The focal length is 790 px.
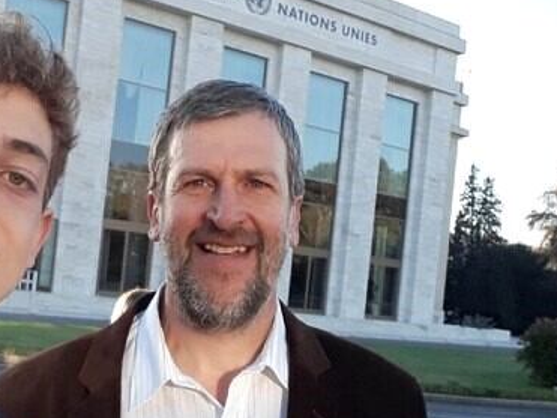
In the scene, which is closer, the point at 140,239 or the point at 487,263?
the point at 140,239

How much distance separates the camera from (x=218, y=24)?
32393mm

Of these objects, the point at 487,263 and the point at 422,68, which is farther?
the point at 487,263

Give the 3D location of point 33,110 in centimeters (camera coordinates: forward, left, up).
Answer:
(178, 56, 23)

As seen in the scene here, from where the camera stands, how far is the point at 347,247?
3577cm

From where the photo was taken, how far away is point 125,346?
2404 millimetres

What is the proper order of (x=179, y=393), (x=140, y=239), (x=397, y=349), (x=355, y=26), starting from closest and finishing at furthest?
(x=179, y=393), (x=397, y=349), (x=140, y=239), (x=355, y=26)

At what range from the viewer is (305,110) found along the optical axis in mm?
35398

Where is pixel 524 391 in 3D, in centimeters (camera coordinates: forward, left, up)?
(1658, -499, -374)

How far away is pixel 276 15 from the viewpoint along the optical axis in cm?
3423

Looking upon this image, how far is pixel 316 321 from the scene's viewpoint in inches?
1327

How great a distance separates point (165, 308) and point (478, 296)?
56074 millimetres

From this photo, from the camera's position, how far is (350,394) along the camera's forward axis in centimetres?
234

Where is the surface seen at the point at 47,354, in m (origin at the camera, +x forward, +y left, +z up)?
(2.41, 0.73, -0.46)

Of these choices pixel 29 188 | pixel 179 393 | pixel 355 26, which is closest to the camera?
pixel 29 188

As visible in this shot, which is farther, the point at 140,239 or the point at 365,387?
the point at 140,239

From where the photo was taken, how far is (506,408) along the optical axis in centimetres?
1530

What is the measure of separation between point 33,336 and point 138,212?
15173 mm

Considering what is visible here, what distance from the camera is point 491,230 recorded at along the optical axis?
7411 centimetres

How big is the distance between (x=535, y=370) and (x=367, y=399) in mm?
18118

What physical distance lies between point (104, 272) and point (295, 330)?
94.2ft

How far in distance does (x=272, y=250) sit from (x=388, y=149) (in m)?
36.9

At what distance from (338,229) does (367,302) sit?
4042mm
